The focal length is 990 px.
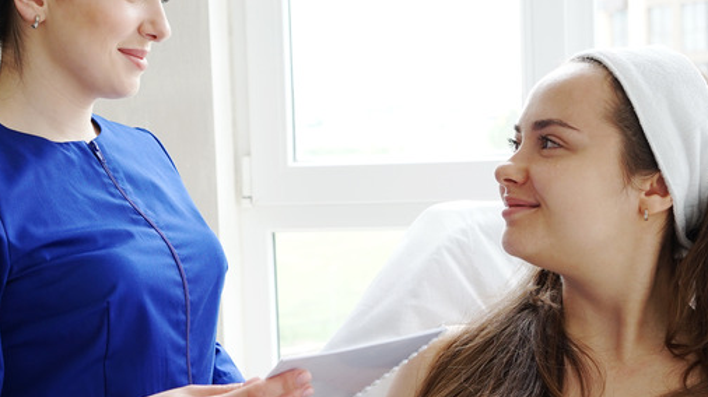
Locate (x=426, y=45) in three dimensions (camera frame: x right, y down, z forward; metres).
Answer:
(0.18, -0.38, 2.49)

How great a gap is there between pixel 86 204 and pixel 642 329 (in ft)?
2.81

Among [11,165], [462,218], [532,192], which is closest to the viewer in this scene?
[11,165]

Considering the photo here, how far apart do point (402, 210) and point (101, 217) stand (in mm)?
1209

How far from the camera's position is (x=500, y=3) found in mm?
2441

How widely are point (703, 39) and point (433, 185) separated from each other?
709mm

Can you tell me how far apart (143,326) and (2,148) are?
30 centimetres

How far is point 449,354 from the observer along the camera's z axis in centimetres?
156

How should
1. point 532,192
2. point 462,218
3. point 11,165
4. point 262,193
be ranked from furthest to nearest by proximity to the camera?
1. point 262,193
2. point 462,218
3. point 532,192
4. point 11,165

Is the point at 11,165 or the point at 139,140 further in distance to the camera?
the point at 139,140

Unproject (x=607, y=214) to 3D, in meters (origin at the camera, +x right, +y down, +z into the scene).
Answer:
(0.37, 0.02, 1.48)

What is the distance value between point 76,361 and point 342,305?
1.35m

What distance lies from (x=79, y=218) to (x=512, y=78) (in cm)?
142

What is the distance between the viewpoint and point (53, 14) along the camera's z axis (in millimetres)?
1311

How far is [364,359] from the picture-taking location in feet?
3.84

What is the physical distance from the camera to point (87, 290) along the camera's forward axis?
1.25m

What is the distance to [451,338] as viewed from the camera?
5.21 ft

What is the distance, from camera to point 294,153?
253cm

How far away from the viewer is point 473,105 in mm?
2484

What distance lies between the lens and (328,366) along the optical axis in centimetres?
110

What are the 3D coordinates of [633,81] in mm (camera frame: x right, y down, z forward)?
(406, -171, 1464)

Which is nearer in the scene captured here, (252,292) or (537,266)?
(537,266)

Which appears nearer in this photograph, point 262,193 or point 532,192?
point 532,192
